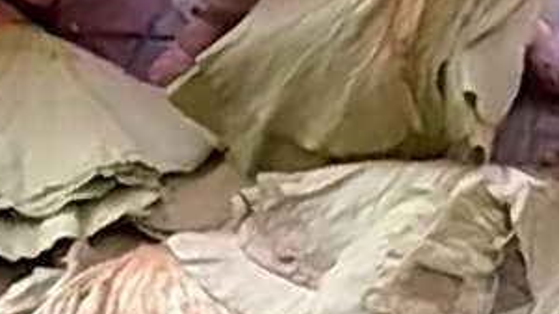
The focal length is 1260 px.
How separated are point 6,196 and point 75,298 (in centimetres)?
25.5

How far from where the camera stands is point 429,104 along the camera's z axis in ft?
4.478

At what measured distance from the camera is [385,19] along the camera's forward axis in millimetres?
1367

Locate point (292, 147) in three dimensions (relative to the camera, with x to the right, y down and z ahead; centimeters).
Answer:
(1.5, -1.1, 141.8)

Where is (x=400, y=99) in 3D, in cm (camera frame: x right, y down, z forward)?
(13.2, -6.3, 136.9)

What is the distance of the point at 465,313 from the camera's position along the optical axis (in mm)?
1116

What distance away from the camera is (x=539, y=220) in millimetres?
1180

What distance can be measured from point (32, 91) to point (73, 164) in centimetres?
16.1

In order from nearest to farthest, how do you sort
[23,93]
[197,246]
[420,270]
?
1. [420,270]
2. [197,246]
3. [23,93]

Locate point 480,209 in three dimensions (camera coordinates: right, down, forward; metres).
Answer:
(0.188, 0.049, 1.175)

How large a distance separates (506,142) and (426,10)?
0.939ft

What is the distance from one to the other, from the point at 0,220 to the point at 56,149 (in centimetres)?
13.7

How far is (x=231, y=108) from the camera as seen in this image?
57.53 inches

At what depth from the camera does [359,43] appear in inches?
54.21

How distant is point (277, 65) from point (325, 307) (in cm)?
36.6

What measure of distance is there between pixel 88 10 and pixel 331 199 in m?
0.801

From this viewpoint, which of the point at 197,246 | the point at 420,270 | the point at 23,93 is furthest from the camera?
the point at 23,93

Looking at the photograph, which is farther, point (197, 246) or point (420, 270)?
point (197, 246)

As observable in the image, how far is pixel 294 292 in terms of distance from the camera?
119.1 centimetres

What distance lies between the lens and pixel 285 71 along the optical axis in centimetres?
141.6

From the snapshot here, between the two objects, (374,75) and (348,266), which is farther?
(374,75)

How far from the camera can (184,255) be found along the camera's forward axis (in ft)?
4.110

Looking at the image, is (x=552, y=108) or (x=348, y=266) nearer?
(x=348, y=266)
